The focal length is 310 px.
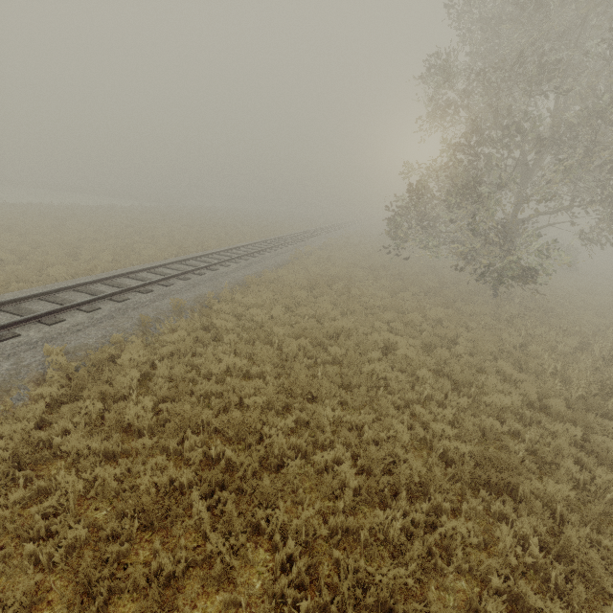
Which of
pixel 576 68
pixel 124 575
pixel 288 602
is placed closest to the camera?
pixel 288 602

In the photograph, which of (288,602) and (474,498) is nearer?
(288,602)

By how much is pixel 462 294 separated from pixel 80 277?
60.6ft

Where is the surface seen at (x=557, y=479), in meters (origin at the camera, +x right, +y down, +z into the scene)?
(4.80, 3.30, 5.85)

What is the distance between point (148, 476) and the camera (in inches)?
183

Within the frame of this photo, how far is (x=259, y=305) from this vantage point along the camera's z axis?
476 inches

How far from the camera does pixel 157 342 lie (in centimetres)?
879

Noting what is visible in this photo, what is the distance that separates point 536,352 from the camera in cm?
1047

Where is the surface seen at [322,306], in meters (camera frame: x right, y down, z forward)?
(0.65, -0.02, 12.65)

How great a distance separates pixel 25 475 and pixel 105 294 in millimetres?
6443

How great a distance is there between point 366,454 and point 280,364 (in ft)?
11.4

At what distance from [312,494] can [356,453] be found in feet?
3.76

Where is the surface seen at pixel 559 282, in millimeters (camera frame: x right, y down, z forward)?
(19721, -1901, 23859)

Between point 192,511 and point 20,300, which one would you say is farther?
point 20,300

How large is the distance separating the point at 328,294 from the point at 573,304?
14.4m

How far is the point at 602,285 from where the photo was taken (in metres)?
24.9

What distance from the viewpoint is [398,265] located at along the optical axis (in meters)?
22.6

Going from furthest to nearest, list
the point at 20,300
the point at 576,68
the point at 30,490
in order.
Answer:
the point at 576,68 → the point at 20,300 → the point at 30,490

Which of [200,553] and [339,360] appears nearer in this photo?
[200,553]

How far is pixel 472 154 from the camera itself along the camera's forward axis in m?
12.9

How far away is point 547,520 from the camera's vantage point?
4.86 m

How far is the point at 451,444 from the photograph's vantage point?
6.01 meters
